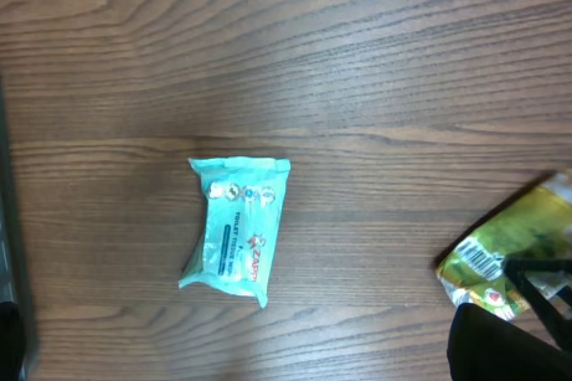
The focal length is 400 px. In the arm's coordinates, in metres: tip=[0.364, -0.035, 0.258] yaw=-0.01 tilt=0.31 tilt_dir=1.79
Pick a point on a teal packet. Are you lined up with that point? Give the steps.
Teal packet: pixel (243, 181)
Where the gripper would land: (251, 177)
Offset right in the picture ≈ -0.006 m
Offset up in the picture ≈ -0.004 m
Picture right, in the arm's axes = (cos(yaw), sin(yaw)) = (cos(-0.01), sin(-0.01)) = (1.000, -0.010)
Picture up, in the arm's axes = (-sin(yaw), cos(yaw)) = (0.010, 1.000)
Move = offset right · picture right + offset up · picture up = -0.006 · (1.000, -0.010) + (-0.004) · (0.010, 1.000) = (-0.006, -0.004) m
Target = tip + move = (0.364, -0.035) + (-0.006, -0.004) = (0.358, -0.039) m
Length of the move = √((-0.006)² + (-0.004)²) = 0.007 m
Lined up (within 0.02 m)? 0.007 < 0.02, so yes
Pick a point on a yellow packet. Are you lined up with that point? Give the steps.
Yellow packet: pixel (563, 224)
Where the gripper would land: (251, 177)
Offset right in the picture ≈ 0.253 m
Offset up in the picture ≈ -0.032 m
Picture right, in the arm's axes = (cos(yaw), sin(yaw)) = (cos(-0.01), sin(-0.01)) = (1.000, -0.010)
Picture up, in the arm's axes = (-sin(yaw), cos(yaw)) = (0.010, 1.000)
Move = offset right · picture right + offset up · picture up = 0.253 · (1.000, -0.010) + (-0.032) · (0.010, 1.000) = (0.253, -0.035) m
Target = tip + move = (0.364, -0.035) + (0.253, -0.035) = (0.617, -0.070) m
Length of the move = √(0.253² + (-0.035)²) = 0.255 m
Lined up (within 0.02 m)? 0.255 ≥ 0.02, so no
